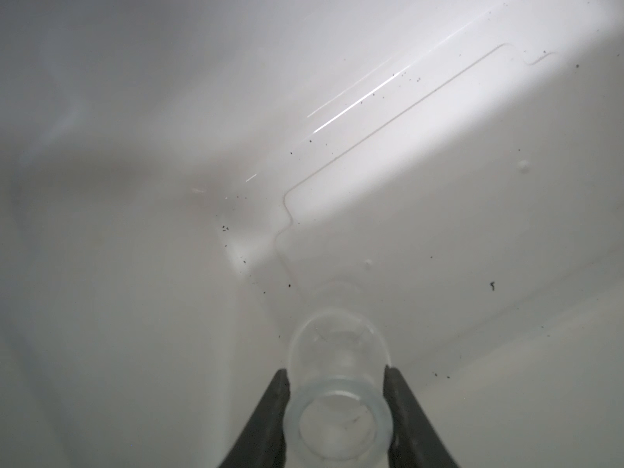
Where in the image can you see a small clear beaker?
(337,344)

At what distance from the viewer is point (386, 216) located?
16.9 centimetres

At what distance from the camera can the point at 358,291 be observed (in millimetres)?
178

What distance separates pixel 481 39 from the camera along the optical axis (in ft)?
0.49

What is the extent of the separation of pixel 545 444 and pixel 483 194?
158 mm

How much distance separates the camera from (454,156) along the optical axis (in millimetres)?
157

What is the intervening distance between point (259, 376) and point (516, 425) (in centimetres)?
17.8

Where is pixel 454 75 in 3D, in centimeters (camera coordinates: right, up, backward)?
(8.7, 9.0, -15.3)

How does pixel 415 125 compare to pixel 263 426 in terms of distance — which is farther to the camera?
pixel 415 125

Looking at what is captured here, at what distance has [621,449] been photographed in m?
0.15

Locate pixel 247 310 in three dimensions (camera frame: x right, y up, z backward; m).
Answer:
(-0.045, -0.052, -0.196)

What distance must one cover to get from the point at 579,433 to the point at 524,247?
4.67 inches

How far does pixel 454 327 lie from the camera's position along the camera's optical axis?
16.6 centimetres

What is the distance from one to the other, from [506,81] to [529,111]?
22mm

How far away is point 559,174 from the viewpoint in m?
0.15

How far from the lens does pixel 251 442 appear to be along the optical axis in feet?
0.21

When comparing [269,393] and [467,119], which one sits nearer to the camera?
[269,393]
